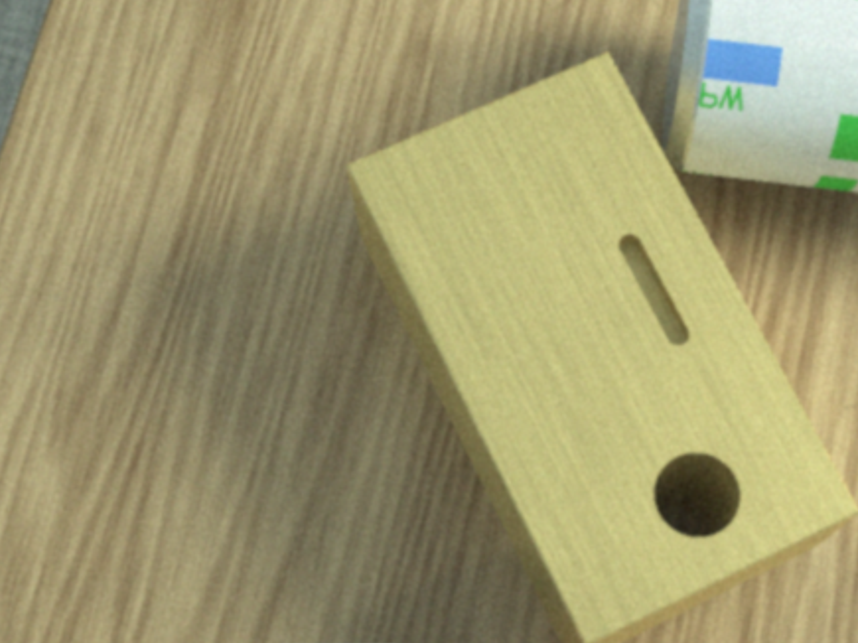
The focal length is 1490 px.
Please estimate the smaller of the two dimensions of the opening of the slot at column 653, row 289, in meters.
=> 0.005
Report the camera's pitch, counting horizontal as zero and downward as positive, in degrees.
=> 71
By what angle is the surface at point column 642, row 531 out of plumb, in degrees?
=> 90
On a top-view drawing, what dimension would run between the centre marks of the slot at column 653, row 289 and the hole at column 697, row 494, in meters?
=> 0.049
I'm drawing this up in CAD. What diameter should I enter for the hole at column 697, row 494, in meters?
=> 0.019
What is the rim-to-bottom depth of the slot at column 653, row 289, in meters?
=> 0.005
